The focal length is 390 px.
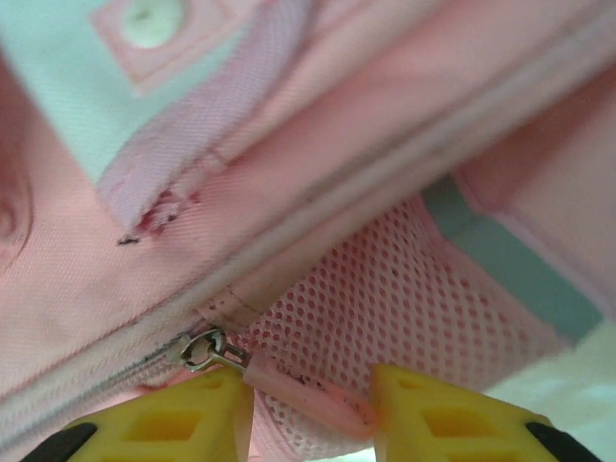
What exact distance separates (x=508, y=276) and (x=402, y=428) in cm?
5.7

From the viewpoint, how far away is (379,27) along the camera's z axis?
7.8cm

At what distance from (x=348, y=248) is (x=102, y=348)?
6.3 centimetres

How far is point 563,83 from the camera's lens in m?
0.084

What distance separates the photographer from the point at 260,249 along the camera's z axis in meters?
0.085

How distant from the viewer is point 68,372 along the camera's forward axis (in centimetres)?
8.9

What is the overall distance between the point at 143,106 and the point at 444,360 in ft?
0.313

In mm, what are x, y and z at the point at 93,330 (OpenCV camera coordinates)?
(-49, 23, 88)

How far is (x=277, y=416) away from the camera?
0.089 m

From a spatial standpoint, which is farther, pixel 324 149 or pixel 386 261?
pixel 386 261

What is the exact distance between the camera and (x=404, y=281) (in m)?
0.102

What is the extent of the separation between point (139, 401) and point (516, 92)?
3.83 inches

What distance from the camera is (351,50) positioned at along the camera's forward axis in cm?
7.8

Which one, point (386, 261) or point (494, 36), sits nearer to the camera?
point (494, 36)

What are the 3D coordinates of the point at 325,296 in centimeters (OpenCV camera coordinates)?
(0.5, 1.7, 9.9)

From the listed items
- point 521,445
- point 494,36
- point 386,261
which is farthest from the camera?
point 386,261

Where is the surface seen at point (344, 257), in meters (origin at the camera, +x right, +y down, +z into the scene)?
(0.010, 0.007, 0.102)

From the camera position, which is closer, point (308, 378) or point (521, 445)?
point (521, 445)

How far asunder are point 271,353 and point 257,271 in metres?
0.021

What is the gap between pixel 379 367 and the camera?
0.086 meters

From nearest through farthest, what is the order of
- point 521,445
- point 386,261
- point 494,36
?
point 521,445 < point 494,36 < point 386,261

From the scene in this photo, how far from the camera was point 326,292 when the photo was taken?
9.9cm

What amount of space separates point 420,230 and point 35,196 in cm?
10.1
